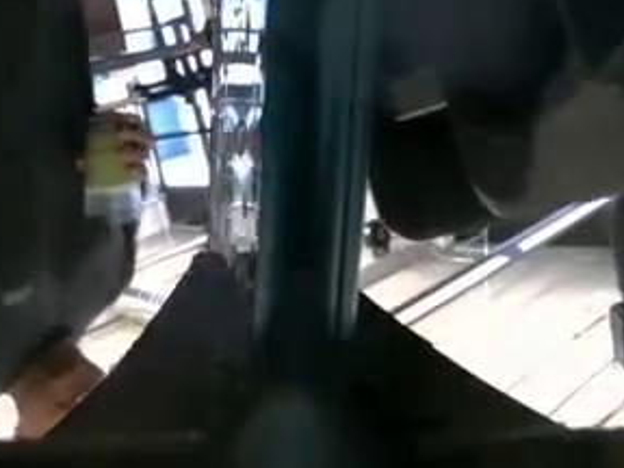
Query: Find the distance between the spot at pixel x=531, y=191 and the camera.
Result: approximately 132 millimetres
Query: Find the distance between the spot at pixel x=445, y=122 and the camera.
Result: approximately 146 millimetres
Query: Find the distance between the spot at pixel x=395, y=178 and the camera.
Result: approximately 150 millimetres
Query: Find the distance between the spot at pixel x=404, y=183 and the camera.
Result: approximately 150 millimetres
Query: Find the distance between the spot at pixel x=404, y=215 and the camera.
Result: approximately 154 millimetres
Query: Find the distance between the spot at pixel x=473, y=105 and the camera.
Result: approximately 131 millimetres
